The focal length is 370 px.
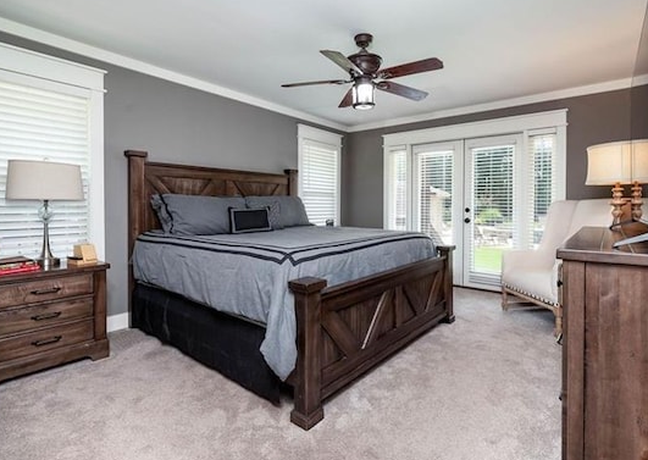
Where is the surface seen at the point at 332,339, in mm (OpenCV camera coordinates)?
(47, 613, 2091)

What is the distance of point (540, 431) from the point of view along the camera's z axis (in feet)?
6.07

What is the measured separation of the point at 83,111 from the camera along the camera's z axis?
9.96ft

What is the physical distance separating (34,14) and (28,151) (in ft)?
3.13

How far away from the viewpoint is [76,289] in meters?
2.55

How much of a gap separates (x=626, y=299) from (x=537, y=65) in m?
3.06

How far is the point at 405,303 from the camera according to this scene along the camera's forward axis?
113 inches

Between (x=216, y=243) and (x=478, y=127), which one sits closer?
(x=216, y=243)

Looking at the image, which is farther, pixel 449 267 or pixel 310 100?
pixel 310 100

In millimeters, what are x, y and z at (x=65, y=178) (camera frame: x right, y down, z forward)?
(-1741, -345, 2488)

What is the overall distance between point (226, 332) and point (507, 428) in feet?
5.30

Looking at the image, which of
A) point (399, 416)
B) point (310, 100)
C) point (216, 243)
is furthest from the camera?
point (310, 100)

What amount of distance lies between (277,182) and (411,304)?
97.8 inches

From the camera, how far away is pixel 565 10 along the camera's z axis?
2482 millimetres

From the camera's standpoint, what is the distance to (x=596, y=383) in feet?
3.96

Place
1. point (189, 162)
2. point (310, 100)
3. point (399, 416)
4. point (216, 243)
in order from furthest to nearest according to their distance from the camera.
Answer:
1. point (310, 100)
2. point (189, 162)
3. point (216, 243)
4. point (399, 416)

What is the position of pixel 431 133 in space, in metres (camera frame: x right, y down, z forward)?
(1.46, -1.31, 5.12)

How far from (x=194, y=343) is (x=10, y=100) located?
7.20 ft

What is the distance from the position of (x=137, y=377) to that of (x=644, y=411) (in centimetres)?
252

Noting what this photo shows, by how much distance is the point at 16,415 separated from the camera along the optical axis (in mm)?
1948

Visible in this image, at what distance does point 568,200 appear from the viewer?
396 centimetres

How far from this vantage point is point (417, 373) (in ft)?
8.13

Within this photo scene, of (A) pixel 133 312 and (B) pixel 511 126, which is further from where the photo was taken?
(B) pixel 511 126
